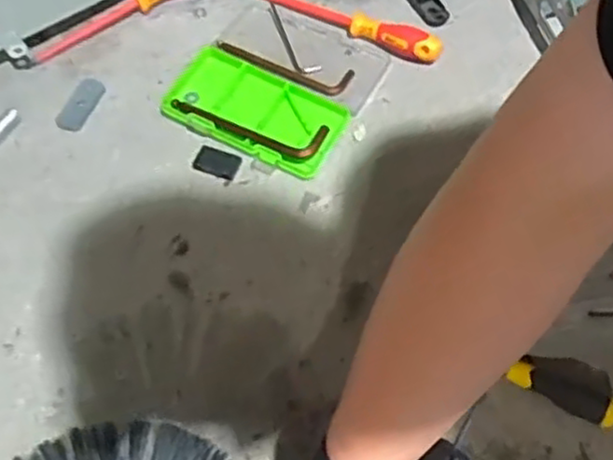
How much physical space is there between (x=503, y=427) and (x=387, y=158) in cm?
31.4

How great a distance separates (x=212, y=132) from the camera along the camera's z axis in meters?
0.781

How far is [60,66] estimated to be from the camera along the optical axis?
33.39 inches

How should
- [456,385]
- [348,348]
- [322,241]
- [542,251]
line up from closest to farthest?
[542,251], [456,385], [348,348], [322,241]

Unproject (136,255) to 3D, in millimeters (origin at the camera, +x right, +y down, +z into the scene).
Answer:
(-163, 26, 713)

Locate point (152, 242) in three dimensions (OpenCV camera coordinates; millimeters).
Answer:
(-150, 13, 722)

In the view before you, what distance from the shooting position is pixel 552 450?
60.7cm

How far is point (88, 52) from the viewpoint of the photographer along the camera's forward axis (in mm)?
857

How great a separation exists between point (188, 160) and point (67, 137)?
13.4 cm

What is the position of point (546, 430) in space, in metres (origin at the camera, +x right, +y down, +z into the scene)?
(0.217, 0.182, 0.616)

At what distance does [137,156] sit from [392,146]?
27.3cm

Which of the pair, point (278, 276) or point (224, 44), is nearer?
point (278, 276)

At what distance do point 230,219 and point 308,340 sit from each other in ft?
0.529

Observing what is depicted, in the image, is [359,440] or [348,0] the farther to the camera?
[348,0]

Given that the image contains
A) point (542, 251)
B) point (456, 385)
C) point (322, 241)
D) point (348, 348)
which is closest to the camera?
point (542, 251)

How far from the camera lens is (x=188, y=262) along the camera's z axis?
0.716 m

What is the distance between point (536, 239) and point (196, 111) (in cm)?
51.7

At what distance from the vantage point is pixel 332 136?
0.783m

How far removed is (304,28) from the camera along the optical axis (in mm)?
879

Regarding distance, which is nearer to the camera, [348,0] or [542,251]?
[542,251]

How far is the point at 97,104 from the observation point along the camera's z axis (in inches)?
32.04

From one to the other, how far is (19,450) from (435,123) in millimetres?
529

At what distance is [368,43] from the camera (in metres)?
0.864
